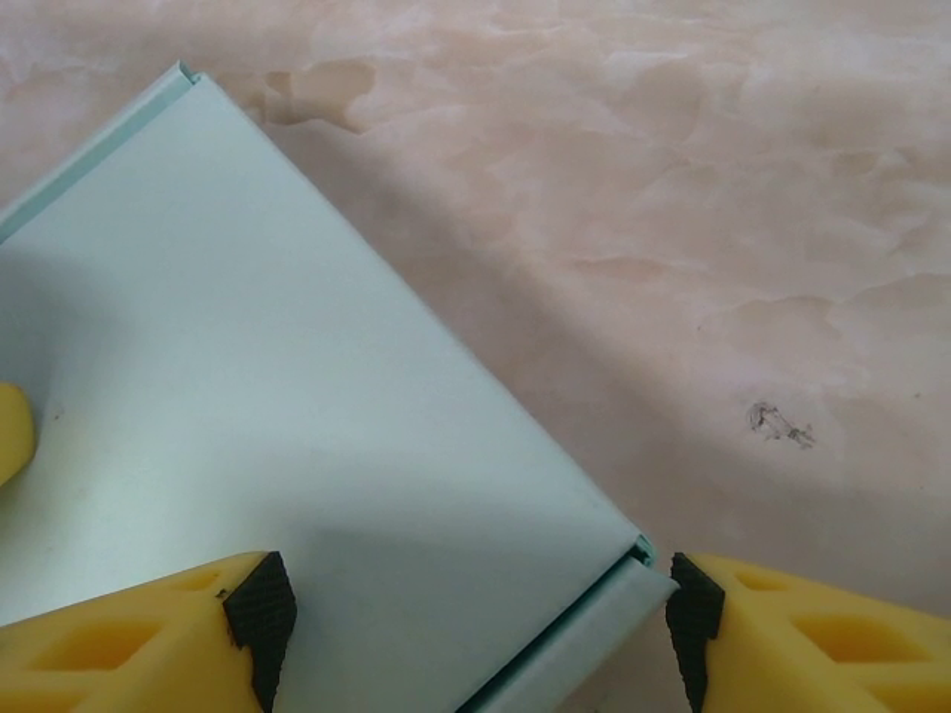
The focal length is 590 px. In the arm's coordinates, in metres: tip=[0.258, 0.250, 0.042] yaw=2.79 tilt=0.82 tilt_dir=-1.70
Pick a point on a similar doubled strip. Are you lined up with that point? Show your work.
Similar doubled strip: pixel (587, 632)
Where the gripper would land if it went straight down: (479, 583)
Gap right in the picture ≈ 0.016 m
Gap up in the picture ≈ -0.007 m
Picture right, in the arm's axes = (cos(yaw), sin(yaw)) = (cos(2.79), sin(2.79)) = (-0.939, 0.344)
Picture up, in the arm's axes = (-sin(yaw), cos(yaw)) = (-0.344, -0.939)
Move = gap right × picture right + gap up × picture up = 0.016 × (-0.939, 0.344) + (-0.007) × (-0.344, -0.939) = (-0.013, 0.012) m
New position = tip + move = (0.258, 0.250) + (-0.013, 0.012) = (0.245, 0.262) m
Length of the move = √((-0.013)² + 0.012²) = 0.018 m
Lined up (within 0.02 m)? 0.018 < 0.02, so yes
